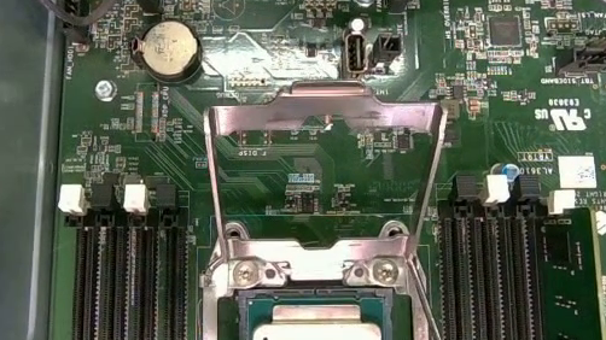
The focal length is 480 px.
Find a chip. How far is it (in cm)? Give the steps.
Pixel: (503, 27)
Endpoints: (489, 31), (520, 31)
Span in the image = 520 - 489 = 31 px
Physical span ≈ 1.2 cm
Depth = focal length * physical span / span in the image = 480 * 1.2 / 31 = 18.6 cm
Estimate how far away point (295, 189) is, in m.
0.168
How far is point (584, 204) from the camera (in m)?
0.168
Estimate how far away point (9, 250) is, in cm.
14.4
